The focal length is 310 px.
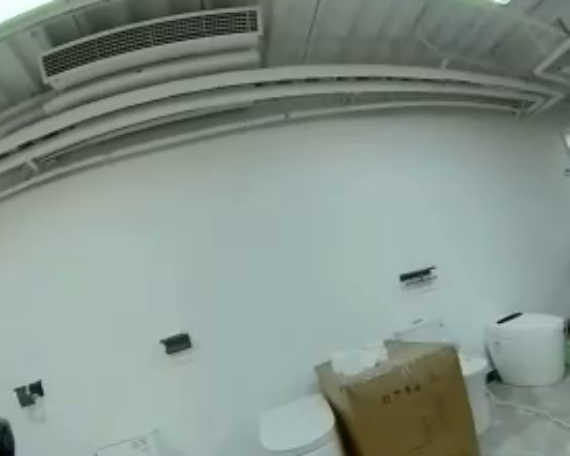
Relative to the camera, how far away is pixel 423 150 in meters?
2.646

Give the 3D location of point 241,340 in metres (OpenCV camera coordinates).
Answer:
(-0.306, 0.728, 1.989)

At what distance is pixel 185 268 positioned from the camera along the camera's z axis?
2.130m

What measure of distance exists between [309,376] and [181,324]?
36.48 inches

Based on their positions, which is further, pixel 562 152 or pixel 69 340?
pixel 562 152

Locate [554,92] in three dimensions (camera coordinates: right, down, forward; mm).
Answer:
(2716, -1659, 2615)

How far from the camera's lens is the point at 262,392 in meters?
1.876

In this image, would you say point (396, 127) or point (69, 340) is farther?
point (396, 127)

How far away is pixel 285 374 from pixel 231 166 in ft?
5.040

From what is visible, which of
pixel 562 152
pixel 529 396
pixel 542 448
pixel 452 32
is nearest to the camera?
pixel 542 448

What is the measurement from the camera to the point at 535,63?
240.8 cm

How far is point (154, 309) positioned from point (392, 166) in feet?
6.895

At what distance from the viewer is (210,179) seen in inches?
93.08

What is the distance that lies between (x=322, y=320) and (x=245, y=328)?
52.5 cm

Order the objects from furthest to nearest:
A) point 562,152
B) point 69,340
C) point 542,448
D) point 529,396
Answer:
point 562,152 > point 69,340 > point 529,396 > point 542,448

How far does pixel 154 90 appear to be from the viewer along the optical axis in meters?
1.997

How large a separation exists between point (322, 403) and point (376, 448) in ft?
1.643

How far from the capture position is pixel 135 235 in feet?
7.172

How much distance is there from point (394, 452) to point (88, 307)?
6.878ft

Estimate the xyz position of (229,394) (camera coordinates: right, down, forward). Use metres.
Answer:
(-0.403, 1.058, 1.861)

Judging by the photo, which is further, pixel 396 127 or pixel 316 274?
pixel 396 127

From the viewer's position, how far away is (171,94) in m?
2.021

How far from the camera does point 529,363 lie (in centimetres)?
162.1
